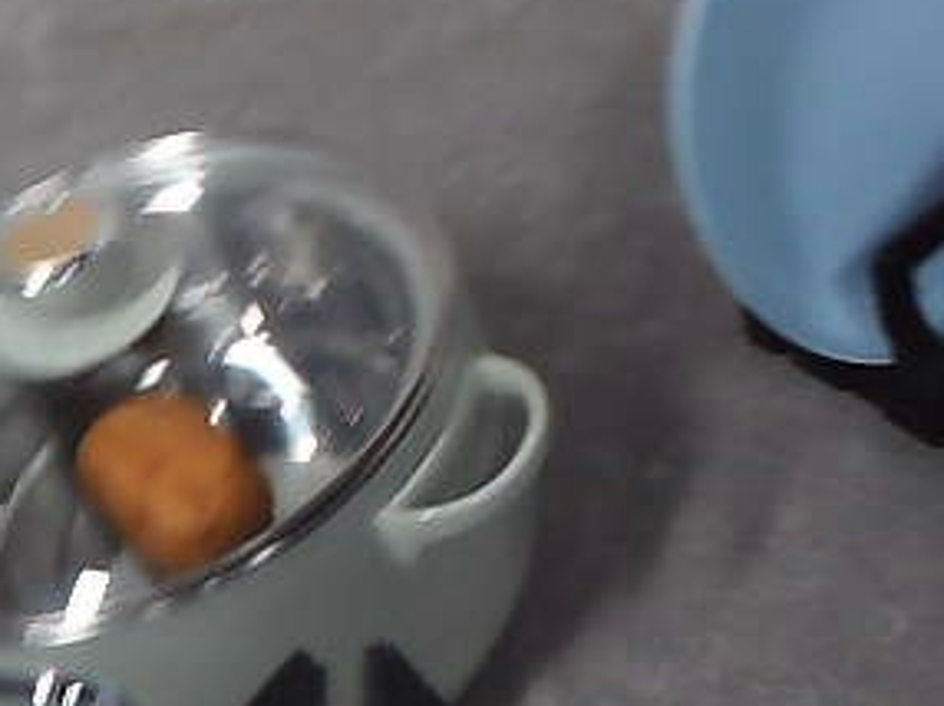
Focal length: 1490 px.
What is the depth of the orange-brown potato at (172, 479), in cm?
54.0
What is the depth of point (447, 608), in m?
0.48
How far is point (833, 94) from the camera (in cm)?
55.2
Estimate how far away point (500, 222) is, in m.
0.73
